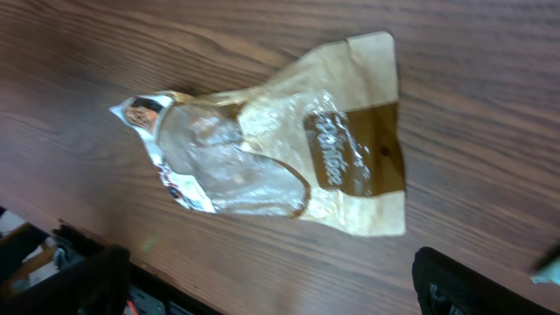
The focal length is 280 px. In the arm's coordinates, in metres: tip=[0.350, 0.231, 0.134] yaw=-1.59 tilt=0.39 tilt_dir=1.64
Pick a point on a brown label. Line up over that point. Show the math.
Brown label: at (354, 148)
Going straight down, the gripper lands at: (345, 135)
Offset right in the picture ≈ 0.007 m
Offset up in the picture ≈ -0.010 m
Picture right, in the arm's axes = (cos(yaw), sin(yaw)) = (cos(-1.59), sin(-1.59)) = (-0.019, -1.000)
Picture up, in the arm's axes = (-sin(yaw), cos(yaw)) = (1.000, -0.019)
Move = offset right * picture right + offset up * picture up = 0.007 * (-0.019, -1.000) + (-0.010) * (1.000, -0.019) = (-0.010, -0.007) m
Target = tip + move = (0.350, 0.231) + (-0.010, -0.007) = (0.340, 0.224) m
Length of the move = sqrt((-0.010)^2 + (-0.007)^2) = 0.012 m
Lined up before the move (within 0.02 m)? 0.012 < 0.02, so yes
